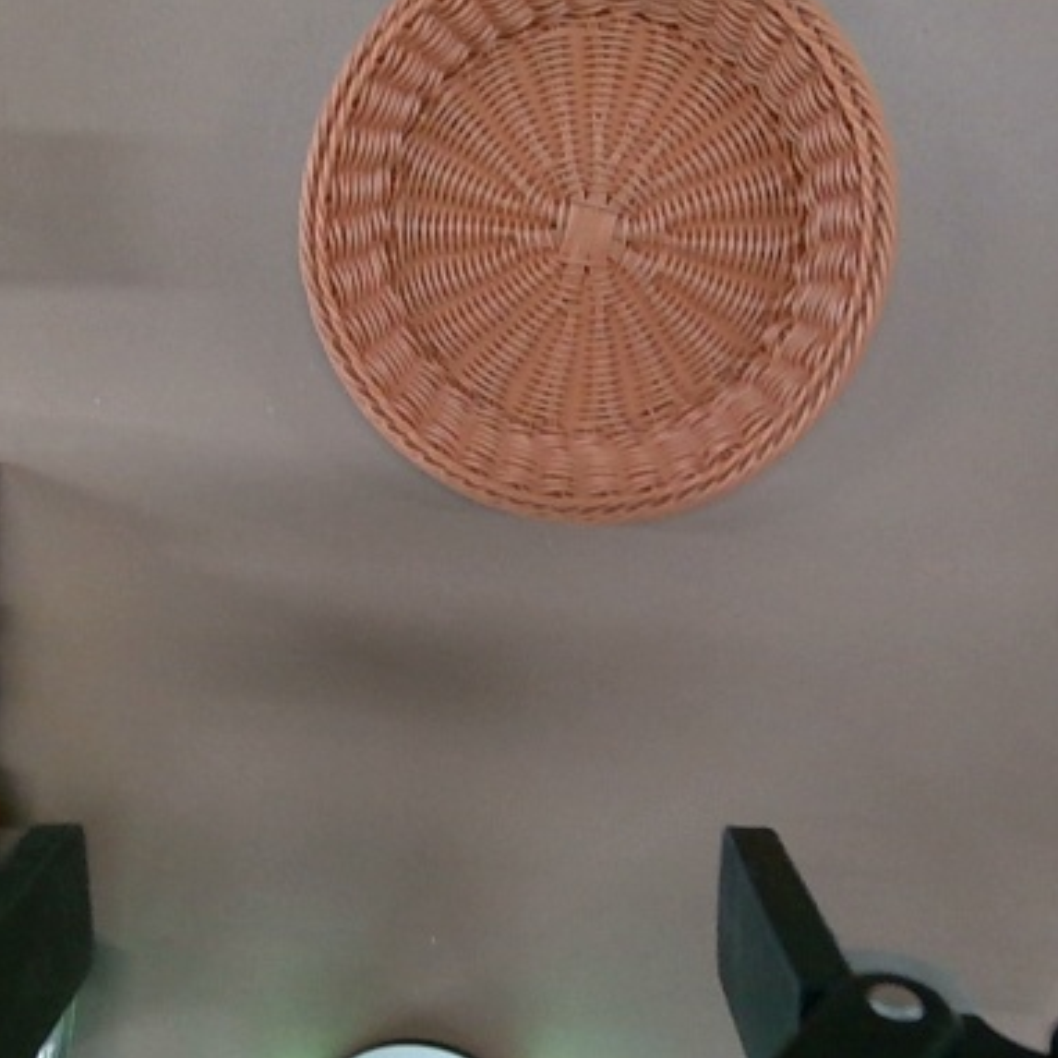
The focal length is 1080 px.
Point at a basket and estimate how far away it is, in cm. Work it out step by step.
Position in the image: (599, 209)
Edges: (303, 217), (893, 217)
Apparent size = 893 - 303 = 590 px
Physical size ~ 28.9 cm
Distance = focal length * physical size / apparent size = 1080 * 28.9 / 590 = 52.9 cm
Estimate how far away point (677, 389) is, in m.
0.59
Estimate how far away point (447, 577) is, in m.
0.64
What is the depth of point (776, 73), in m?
0.53
